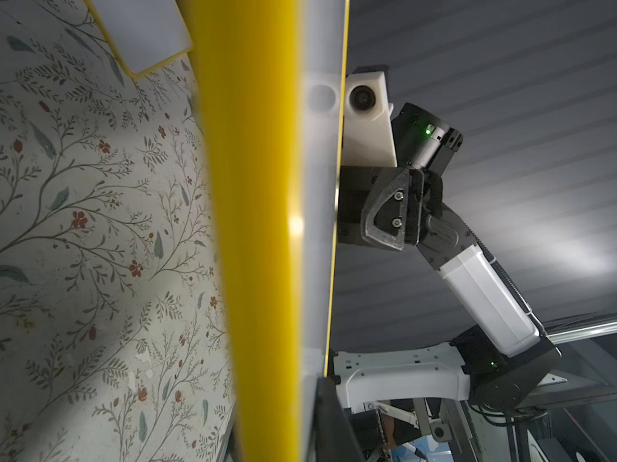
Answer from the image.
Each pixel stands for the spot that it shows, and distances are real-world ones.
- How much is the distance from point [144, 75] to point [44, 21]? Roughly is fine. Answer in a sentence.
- Point [44, 21] lies at a distance from point [144, 75] of about 15 centimetres.
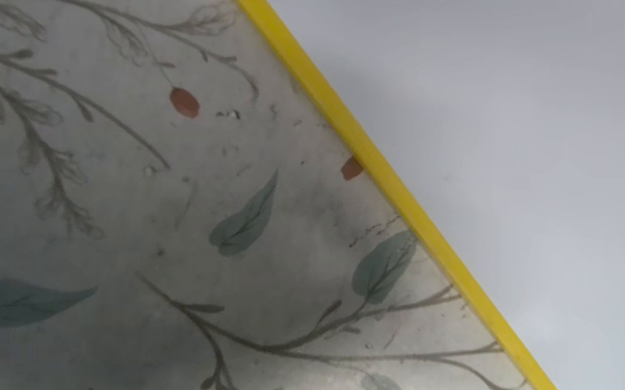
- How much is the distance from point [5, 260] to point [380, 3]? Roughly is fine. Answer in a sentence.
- Point [380, 3] lies at a distance from point [5, 260] of about 12 centimetres.
